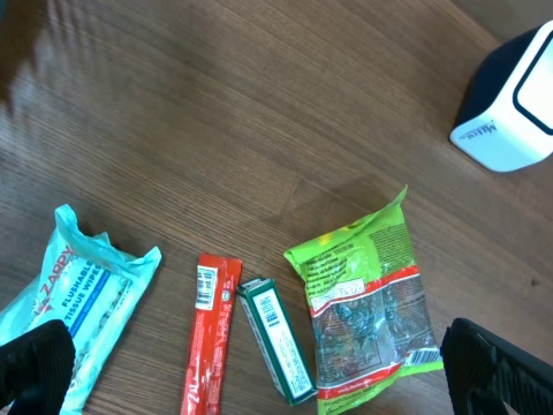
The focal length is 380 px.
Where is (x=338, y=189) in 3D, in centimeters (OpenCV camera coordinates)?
(5.7, -1.7, 35.2)

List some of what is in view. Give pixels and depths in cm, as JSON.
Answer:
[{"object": "scanner", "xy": [530, 98], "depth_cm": 36.1}]

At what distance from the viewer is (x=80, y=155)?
0.272 m

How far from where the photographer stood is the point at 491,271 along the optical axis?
414mm

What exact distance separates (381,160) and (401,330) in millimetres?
160

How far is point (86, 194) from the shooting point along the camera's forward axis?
271mm

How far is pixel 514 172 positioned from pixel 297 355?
13.49 inches

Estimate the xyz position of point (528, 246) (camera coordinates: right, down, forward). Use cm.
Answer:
(29.0, 4.5, 44.0)

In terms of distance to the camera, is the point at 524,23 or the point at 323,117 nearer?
the point at 323,117

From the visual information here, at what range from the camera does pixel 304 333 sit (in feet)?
1.065

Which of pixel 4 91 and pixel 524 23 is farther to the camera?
pixel 524 23

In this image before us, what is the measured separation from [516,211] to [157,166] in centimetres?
40.0

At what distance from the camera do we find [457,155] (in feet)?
1.358

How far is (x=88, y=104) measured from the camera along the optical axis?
27.7 cm

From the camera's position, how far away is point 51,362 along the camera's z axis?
84 mm

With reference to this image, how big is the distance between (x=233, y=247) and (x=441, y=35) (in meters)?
0.336

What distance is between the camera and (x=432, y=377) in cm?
37.0
